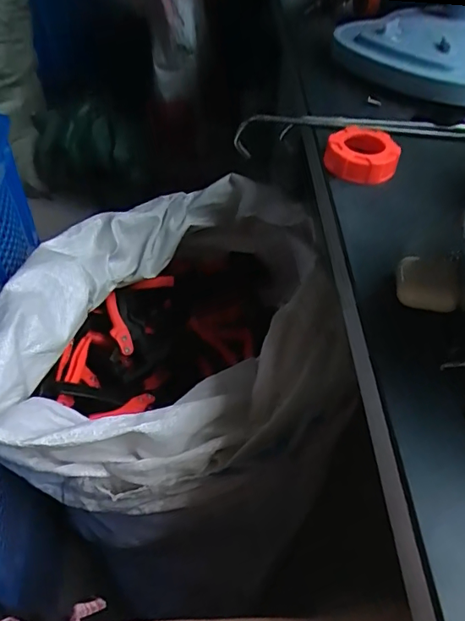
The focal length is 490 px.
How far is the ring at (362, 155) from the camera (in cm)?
46.6
